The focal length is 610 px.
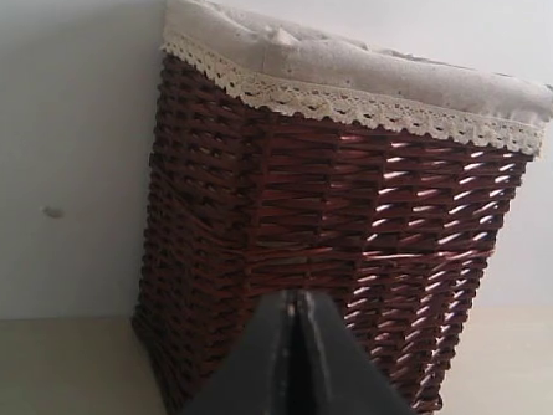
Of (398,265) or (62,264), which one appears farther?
(62,264)

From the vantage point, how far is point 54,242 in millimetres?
642

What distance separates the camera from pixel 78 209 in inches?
25.07

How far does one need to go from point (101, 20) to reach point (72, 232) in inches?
8.65

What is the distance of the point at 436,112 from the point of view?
456 millimetres

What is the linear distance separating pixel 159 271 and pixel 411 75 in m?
0.296

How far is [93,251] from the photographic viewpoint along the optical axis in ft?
2.174

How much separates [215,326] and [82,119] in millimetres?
266

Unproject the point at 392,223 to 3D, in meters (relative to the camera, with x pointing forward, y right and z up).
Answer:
(0.490, 0.093, -0.012)

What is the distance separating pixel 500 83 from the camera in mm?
475

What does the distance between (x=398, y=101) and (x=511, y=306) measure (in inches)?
26.42

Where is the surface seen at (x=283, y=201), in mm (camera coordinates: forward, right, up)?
(435, 5, 4)

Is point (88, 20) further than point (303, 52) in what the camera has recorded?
Yes

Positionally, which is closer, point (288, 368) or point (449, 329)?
point (288, 368)

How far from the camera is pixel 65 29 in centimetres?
56.0

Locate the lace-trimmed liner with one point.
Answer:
[369, 77]

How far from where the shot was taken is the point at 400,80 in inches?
16.84

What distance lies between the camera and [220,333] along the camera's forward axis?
0.465 m
